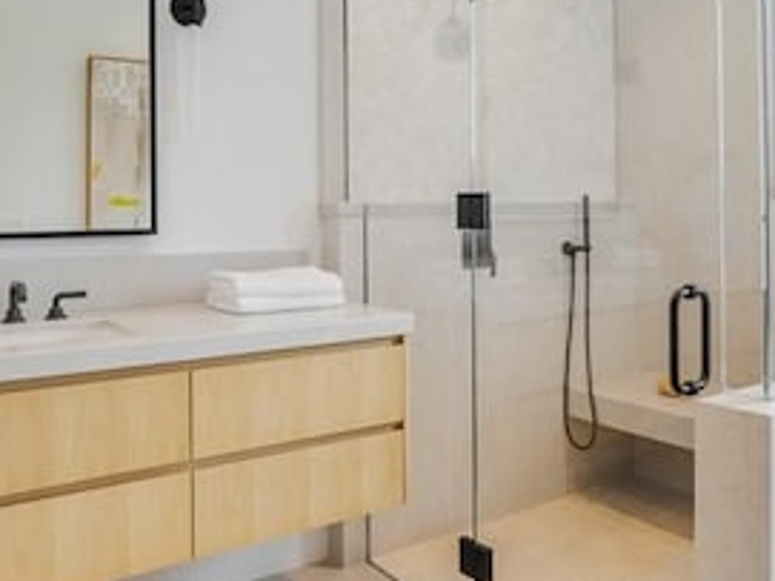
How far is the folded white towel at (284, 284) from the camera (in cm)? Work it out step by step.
Endpoints: (207, 280), (343, 282)
Real size ≈ 37.3 cm
Size in pixels = √((343 - 207)² + (282 - 280)²) = 136 px
Focal length ≈ 820 px
Distance from the camera = focal length × real size / size in pixels = 820 × 37.3 / 136 = 224.9 cm
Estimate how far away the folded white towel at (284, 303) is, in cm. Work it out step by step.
Endpoints: (207, 305), (344, 304)
Real size ≈ 37.4 cm
Size in pixels = √((344 - 207)² + (305 - 304)²) = 137 px
Distance from the camera = focal length × real size / size in pixels = 820 × 37.4 / 137 = 223.9 cm
